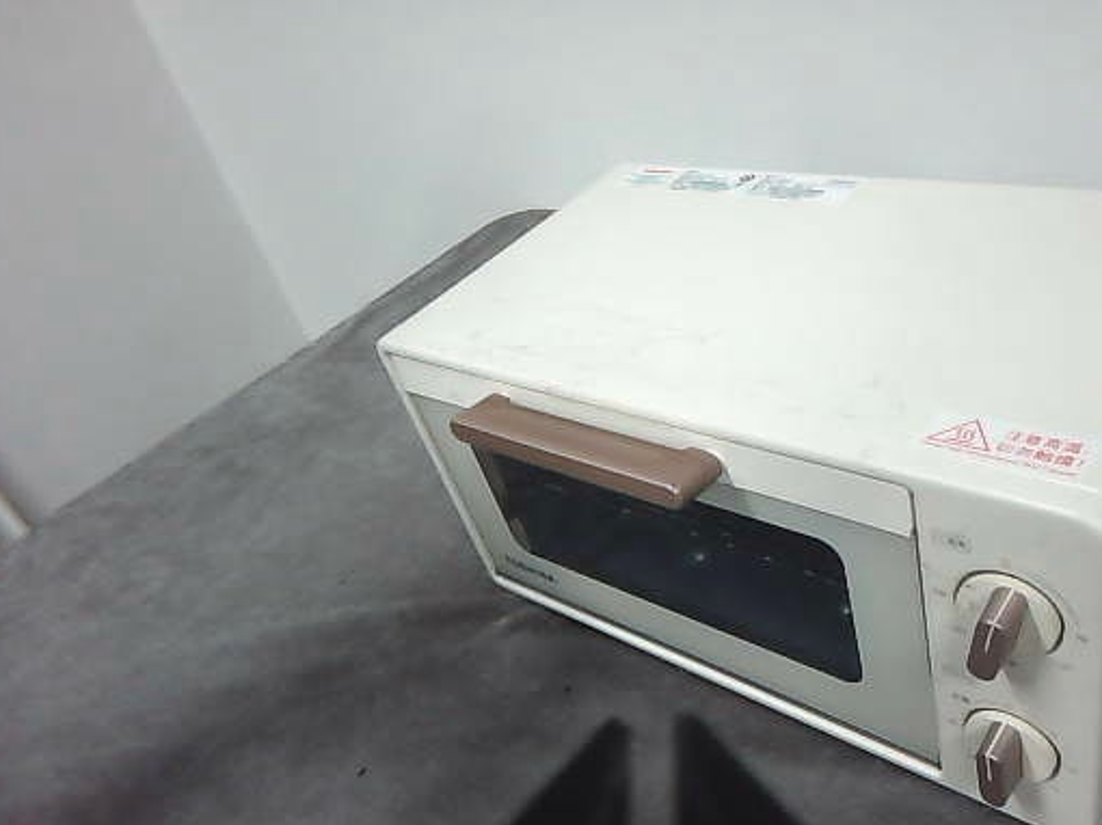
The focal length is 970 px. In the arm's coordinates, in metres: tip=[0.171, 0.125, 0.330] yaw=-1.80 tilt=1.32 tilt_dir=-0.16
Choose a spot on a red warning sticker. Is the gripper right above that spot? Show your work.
Red warning sticker: pixel (1005, 448)
Spot straight below the gripper: below the picture
Gap right in the picture ≈ 0.093 m
Gap up in the picture ≈ 0.189 m
Picture right, in the arm's axes = (cos(yaw), sin(yaw)) = (cos(-1.80), sin(-1.80)) = (-0.227, -0.974)
Picture up, in the arm's axes = (-sin(yaw), cos(yaw)) = (0.974, -0.227)
Move = gap right × picture right + gap up × picture up = 0.093 × (-0.227, -0.974) + 0.189 × (0.974, -0.227) = (0.163, -0.133) m
Goal = tip + move = (0.171, 0.125) + (0.163, -0.133) = (0.334, -0.008) m
Length of the move = √(0.163² + (-0.133)²) = 0.210 m
Lined up (within 0.02 m)? 0.210 ≥ 0.02, so no
